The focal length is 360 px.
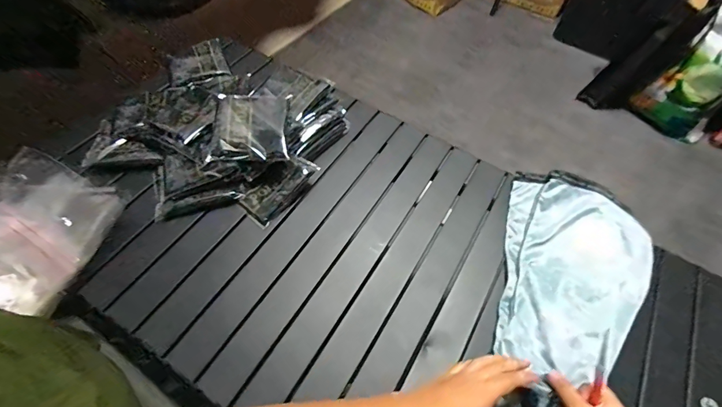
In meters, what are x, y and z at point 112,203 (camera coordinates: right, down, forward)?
(-0.382, 0.000, 0.557)

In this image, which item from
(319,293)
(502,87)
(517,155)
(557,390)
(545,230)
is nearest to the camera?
(557,390)

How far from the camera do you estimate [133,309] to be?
52.6 centimetres

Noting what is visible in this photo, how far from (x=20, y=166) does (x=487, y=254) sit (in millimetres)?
768

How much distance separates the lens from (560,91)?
157.1 cm

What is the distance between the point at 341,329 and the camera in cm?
52.8

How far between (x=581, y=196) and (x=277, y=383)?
1.919ft

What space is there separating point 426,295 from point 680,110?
4.691ft

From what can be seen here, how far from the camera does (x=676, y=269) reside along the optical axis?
616 millimetres

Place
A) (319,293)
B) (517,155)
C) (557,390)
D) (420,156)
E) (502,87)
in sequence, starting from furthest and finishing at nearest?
(502,87), (517,155), (420,156), (319,293), (557,390)

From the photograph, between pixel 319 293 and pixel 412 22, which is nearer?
pixel 319 293

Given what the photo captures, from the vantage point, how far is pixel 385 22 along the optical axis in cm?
170.8

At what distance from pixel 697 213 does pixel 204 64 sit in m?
1.531

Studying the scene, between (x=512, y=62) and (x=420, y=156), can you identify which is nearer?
(x=420, y=156)

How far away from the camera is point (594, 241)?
1.962 ft

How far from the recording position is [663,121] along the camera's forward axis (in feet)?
4.602

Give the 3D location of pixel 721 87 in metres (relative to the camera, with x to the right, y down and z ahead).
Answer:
(1.249, -0.403, 1.254)

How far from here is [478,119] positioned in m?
1.429

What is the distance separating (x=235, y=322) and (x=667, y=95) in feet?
5.473

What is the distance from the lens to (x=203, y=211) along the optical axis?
2.033 ft

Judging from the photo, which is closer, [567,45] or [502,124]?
[502,124]

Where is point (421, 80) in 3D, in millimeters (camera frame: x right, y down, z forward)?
(249, -509, 1495)

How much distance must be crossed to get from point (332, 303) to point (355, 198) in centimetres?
19.5
